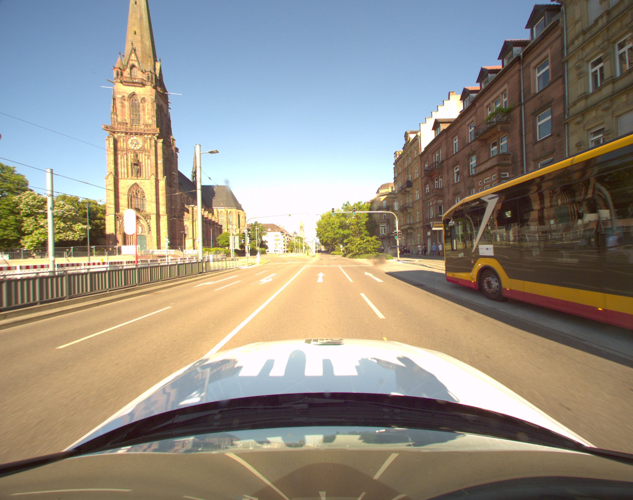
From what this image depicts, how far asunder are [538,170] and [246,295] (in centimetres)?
871

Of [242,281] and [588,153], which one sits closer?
[588,153]

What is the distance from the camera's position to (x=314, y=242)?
189 ft

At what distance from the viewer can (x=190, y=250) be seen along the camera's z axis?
195ft

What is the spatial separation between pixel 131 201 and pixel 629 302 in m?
77.8

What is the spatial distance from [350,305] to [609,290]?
479 cm

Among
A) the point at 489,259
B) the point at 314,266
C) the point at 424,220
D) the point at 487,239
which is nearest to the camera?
the point at 489,259

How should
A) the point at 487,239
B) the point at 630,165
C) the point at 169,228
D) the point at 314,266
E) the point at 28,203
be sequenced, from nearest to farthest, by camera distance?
the point at 630,165, the point at 487,239, the point at 314,266, the point at 28,203, the point at 169,228

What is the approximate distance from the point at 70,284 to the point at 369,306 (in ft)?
31.6

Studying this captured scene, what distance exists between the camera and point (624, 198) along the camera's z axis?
17.2 feet

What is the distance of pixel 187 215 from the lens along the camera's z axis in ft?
233

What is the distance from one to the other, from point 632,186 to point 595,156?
2.22 ft

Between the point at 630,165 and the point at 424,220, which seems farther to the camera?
the point at 424,220

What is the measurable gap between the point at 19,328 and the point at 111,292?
357cm

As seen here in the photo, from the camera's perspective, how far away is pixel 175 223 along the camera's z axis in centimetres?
6738

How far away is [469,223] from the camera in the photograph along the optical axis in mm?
7738

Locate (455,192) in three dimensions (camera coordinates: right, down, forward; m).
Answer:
(16.16, -6.69, 28.38)

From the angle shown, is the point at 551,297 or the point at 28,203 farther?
the point at 28,203

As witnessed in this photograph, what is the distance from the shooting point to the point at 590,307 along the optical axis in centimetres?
419

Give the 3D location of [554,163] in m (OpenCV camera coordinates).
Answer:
(4.65, -1.68, 4.72)

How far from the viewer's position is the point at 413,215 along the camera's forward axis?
4141 cm

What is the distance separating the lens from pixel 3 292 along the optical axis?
6111mm

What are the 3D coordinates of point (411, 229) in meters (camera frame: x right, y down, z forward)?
(15.87, -3.37, 41.29)
